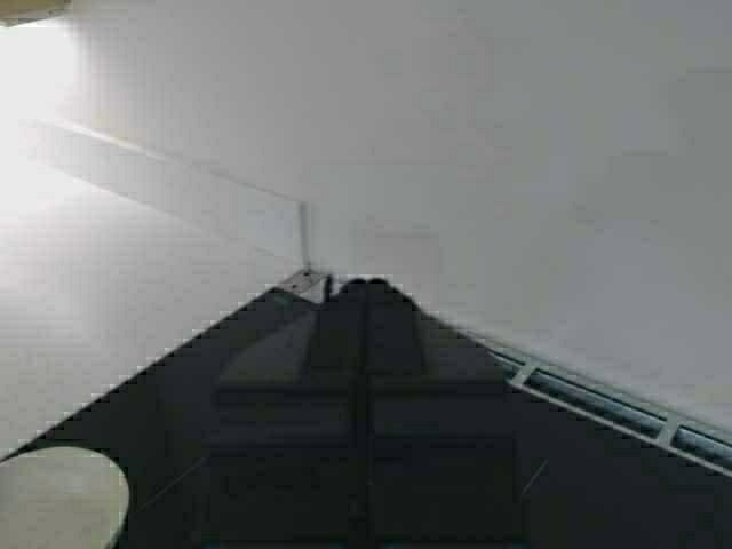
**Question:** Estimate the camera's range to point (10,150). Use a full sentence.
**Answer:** From the viewpoint of this photo, point (10,150) is 144.1 centimeters away.

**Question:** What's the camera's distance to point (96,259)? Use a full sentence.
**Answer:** The distance between the camera and point (96,259) comes out to 108.3 centimeters.

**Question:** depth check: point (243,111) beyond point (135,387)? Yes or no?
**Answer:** Yes.

